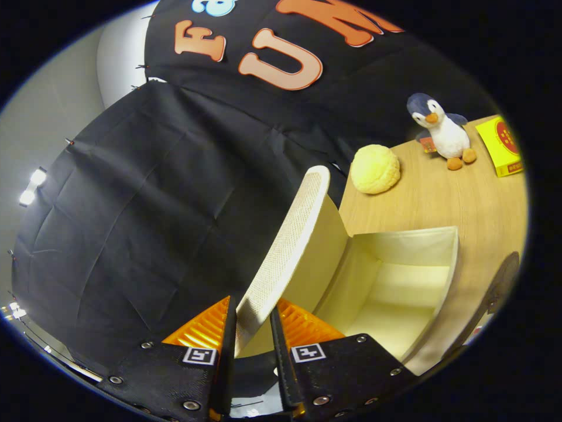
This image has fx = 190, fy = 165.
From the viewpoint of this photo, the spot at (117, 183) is 59.3 cm away.
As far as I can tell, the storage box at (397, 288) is 31.3 cm from the camera.
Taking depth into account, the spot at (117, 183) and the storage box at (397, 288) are 102.4 cm apart.
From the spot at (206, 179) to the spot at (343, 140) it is 69.2 cm.
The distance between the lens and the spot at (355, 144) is 85.4 cm.
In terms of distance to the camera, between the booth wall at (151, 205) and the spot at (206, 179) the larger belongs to the spot at (206, 179).
